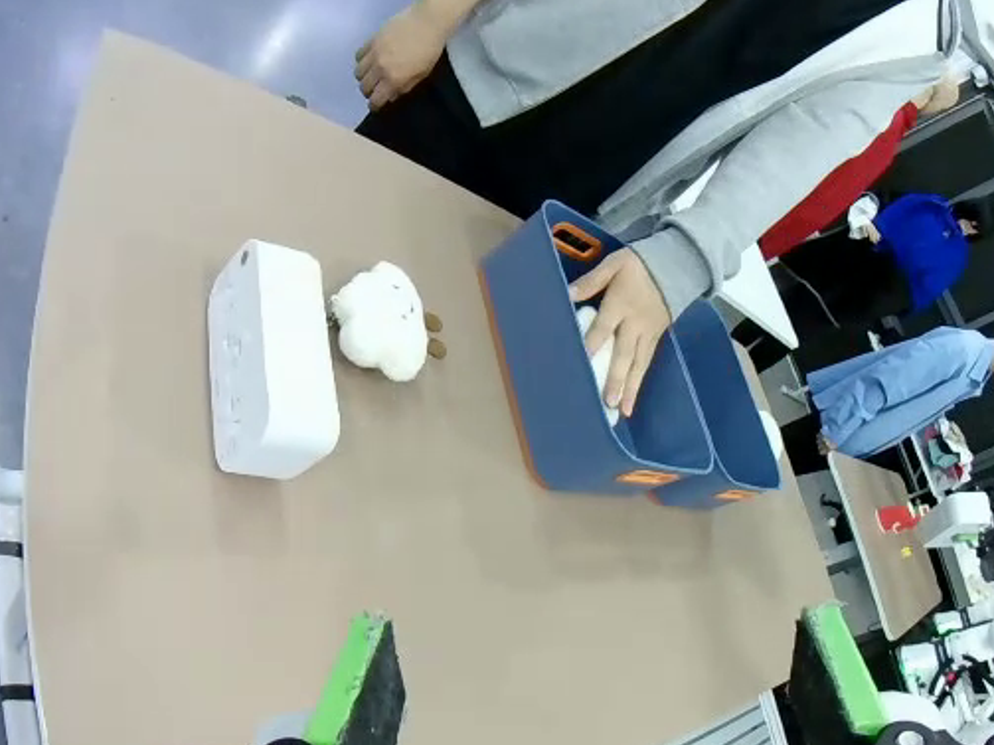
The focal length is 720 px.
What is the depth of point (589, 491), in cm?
66.5
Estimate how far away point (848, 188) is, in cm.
248.0
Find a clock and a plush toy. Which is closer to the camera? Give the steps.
Clock: pixel (271, 358), depth: about 35.8 cm
Plush toy: pixel (382, 321), depth: about 48.6 cm
Depths: 35.8 < 48.6
Closer: clock
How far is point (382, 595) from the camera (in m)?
0.448
